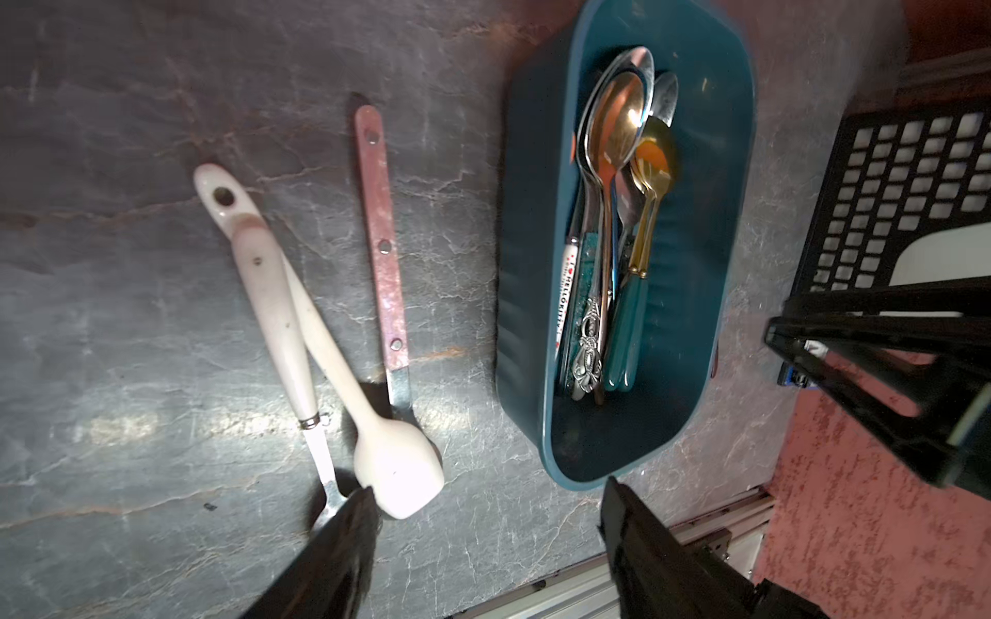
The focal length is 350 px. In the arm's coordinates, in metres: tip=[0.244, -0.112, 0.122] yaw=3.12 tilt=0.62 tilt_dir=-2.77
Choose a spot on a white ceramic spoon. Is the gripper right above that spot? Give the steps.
White ceramic spoon: pixel (397, 465)
Going straight down, the gripper lands at: (376, 364)
Gap right in the image ~ 0.000 m
Gap up in the image ~ -0.042 m
Image right, in the arm's axes = (cos(yaw), sin(yaw)) = (cos(3.12), sin(3.12)) = (-1.000, 0.022)
Image up, in the arm's axes = (-sin(yaw), cos(yaw)) = (-0.022, -1.000)
Move = gap right * image right + gap up * image up = 0.000 * (-1.000, 0.022) + (-0.042) * (-0.022, -1.000) = (0.001, 0.042) m
Target = tip + move = (0.244, -0.112) + (0.001, 0.042) = (0.245, -0.070) m
Distance to move = sqrt(0.001**2 + 0.042**2) = 0.042 m
Lined up (within 0.02 m)? 0.042 >= 0.02, so no
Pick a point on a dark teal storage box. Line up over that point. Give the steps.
Dark teal storage box: pixel (590, 441)
Going straight down, the gripper lands at: (376, 364)
Gap right in the image ~ 0.124 m
Gap up in the image ~ -0.067 m
Image right, in the arm's axes = (cos(yaw), sin(yaw)) = (cos(3.12), sin(3.12)) = (-1.000, 0.022)
Image up, in the arm's axes = (-sin(yaw), cos(yaw)) = (-0.022, -1.000)
Move = gap right * image right + gap up * image up = 0.124 * (-1.000, 0.022) + (-0.067) * (-0.022, -1.000) = (-0.123, 0.070) m
Target = tip + move = (0.244, -0.112) + (-0.123, 0.070) = (0.121, -0.042) m
Distance to move = sqrt((-0.123)**2 + 0.070**2) = 0.142 m
Lined up already (within 0.02 m)? 0.142 >= 0.02, so no
